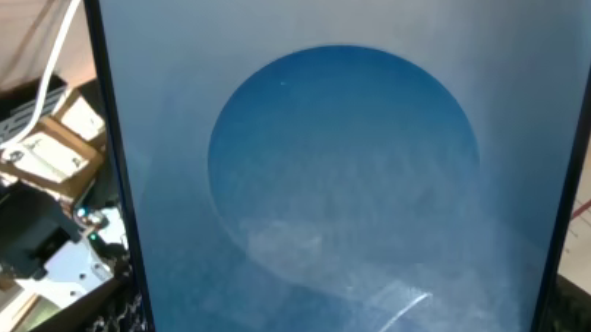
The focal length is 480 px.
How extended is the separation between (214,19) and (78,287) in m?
0.528

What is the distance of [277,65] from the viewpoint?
7.1 cm

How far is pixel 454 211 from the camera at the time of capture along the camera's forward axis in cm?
7.8

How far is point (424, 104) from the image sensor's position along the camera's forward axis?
0.232 feet

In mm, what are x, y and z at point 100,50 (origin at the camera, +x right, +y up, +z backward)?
(-29, 17, -73)

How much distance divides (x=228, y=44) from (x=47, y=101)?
2.141 ft

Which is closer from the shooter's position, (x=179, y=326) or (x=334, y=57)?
(x=334, y=57)

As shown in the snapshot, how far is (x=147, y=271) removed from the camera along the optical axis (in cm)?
9.0

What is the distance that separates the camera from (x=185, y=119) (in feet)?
0.250

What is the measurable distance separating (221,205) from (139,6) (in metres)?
0.034

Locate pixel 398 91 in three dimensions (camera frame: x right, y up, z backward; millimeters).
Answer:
(16, 11, -70)

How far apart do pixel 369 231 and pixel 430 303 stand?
19mm

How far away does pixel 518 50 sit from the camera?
6.5cm

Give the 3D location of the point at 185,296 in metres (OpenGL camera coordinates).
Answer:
(-0.020, -0.024, -0.091)

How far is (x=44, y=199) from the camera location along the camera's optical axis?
0.509 metres

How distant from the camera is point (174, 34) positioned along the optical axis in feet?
0.231

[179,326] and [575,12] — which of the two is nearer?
[575,12]

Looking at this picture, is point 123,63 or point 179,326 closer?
point 123,63

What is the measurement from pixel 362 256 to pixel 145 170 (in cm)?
3.9

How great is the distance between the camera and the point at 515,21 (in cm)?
6.4

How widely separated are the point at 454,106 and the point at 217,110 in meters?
0.037
